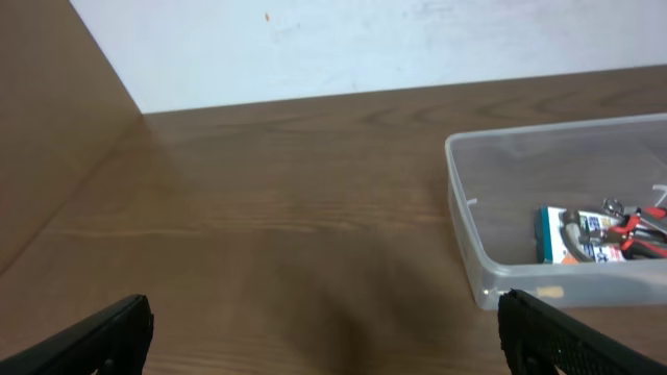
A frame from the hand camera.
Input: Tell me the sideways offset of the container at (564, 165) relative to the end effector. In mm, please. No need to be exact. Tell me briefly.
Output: About 288 mm to the right.
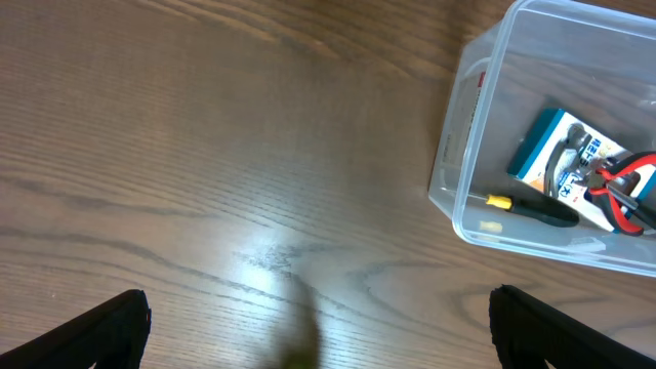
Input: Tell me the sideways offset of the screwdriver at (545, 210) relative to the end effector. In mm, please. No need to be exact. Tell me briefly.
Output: About 230 mm to the right.
